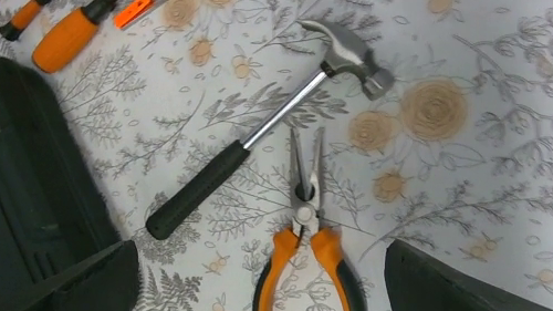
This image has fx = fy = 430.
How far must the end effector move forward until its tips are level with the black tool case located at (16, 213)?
11.6 centimeters.
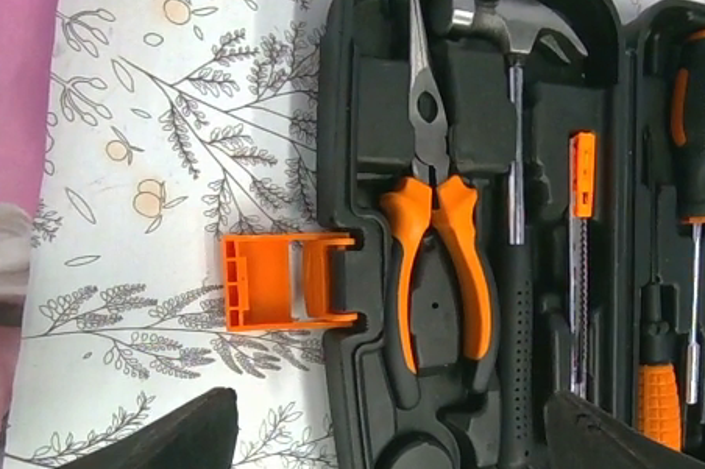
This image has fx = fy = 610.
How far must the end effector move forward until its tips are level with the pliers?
11.8 centimeters.
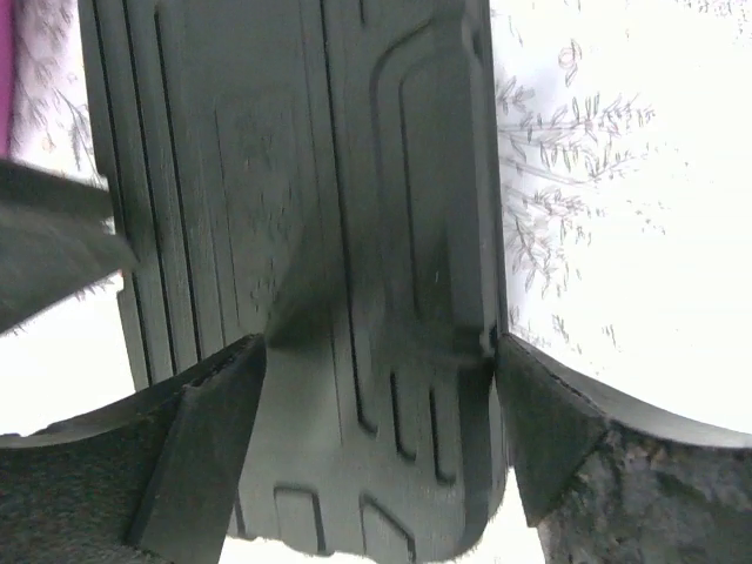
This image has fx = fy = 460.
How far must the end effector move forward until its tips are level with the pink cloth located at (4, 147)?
14.8 centimeters.
